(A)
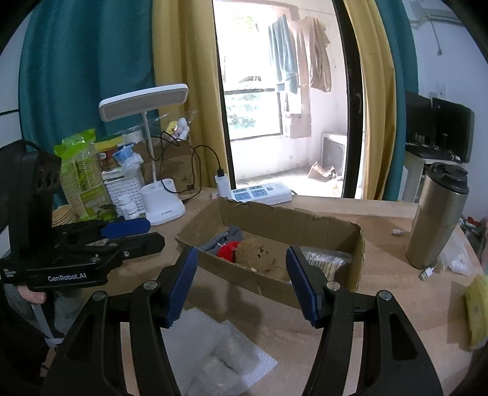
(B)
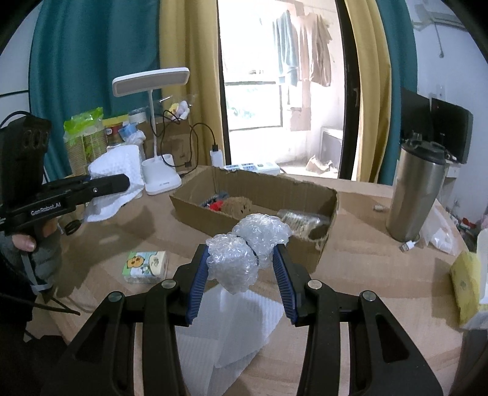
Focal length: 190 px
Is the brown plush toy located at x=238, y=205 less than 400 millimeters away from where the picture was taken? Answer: yes
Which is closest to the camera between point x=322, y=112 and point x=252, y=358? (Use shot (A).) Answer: point x=252, y=358
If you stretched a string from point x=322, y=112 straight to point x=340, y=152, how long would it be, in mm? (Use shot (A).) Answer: 609 millimeters
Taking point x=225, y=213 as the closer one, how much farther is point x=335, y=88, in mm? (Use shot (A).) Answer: 823 millimeters
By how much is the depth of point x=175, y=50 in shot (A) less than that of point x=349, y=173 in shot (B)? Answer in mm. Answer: 717 millimeters
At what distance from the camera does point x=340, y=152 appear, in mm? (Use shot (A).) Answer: 2052 millimeters
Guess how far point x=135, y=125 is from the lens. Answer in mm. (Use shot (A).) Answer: 572 millimeters
